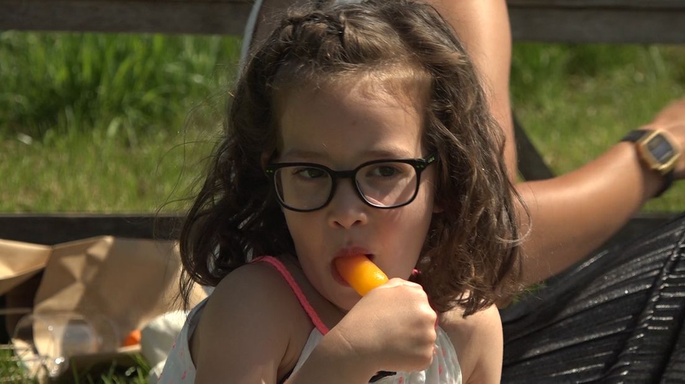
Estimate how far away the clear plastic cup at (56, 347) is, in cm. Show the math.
Edge pixels: (12, 343), (120, 343)
Real span: about 27.5 cm
Span in the image = 120 - 12 = 108 px
Focal length: about 2050 px
Depth = focal length * real span / span in the image = 2050 * 27.5 / 108 = 522.0 cm
